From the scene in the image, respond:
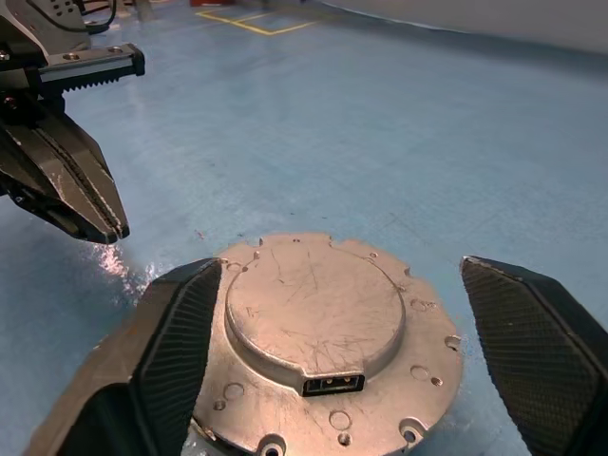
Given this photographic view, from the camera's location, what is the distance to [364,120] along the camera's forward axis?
1.107 feet

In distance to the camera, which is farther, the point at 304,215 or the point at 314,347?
the point at 304,215

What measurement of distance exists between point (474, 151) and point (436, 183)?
0.183 feet

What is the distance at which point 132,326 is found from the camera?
0.222 ft

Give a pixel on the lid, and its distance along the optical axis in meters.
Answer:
(323, 332), 0.102 meters

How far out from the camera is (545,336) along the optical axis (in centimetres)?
6.9

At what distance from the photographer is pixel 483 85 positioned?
0.382 metres

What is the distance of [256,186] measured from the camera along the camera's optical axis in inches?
10.58

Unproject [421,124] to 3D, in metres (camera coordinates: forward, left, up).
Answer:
(0.321, -0.104, 0.089)

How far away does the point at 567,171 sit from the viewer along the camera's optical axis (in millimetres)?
254

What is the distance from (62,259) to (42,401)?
0.093 metres

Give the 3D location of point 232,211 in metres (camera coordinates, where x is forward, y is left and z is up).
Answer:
(0.248, 0.044, 0.011)

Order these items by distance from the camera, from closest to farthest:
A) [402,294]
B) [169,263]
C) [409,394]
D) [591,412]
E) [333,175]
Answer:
[591,412] → [409,394] → [402,294] → [169,263] → [333,175]

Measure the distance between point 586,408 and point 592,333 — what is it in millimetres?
12

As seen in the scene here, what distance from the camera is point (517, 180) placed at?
250 millimetres

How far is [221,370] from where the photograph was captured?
10.2 cm

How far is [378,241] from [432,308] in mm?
96

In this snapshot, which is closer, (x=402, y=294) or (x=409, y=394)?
(x=409, y=394)
